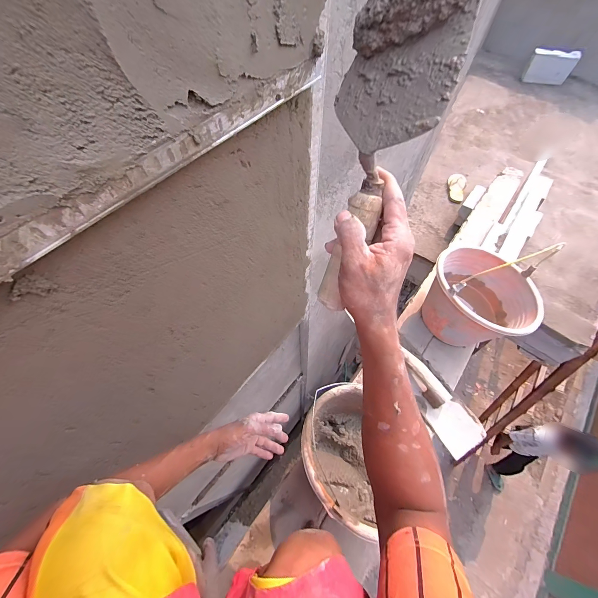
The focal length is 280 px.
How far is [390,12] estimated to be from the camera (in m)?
0.192

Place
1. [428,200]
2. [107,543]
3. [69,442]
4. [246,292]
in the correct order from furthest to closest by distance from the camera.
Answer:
[428,200], [246,292], [69,442], [107,543]

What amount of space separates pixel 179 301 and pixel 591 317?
182.8 centimetres

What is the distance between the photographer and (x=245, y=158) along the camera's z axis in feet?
1.222

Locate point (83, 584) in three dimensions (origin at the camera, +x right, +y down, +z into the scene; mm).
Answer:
(-188, 248, 247)

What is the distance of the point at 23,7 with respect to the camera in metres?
0.161

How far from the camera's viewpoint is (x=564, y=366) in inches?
61.20

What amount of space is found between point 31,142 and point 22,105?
21 millimetres

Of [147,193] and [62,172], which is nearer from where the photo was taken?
[62,172]

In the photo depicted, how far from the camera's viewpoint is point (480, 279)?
89.1 centimetres

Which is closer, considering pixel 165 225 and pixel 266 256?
pixel 165 225

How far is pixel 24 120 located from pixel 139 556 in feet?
1.243

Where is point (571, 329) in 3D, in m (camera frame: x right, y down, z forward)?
(1.276, 0.142, 1.331)

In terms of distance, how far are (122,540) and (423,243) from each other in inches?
63.28

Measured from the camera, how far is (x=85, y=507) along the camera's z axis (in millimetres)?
274

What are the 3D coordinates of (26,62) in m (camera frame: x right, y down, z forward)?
(-0.166, -0.144, 0.173)

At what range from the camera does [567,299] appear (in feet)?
4.651

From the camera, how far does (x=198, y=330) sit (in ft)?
1.691

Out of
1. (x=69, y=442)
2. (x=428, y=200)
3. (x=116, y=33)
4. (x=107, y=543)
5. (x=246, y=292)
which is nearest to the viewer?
(x=116, y=33)

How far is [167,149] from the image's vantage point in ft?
0.858

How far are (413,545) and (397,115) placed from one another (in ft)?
1.152

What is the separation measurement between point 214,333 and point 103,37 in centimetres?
45.7
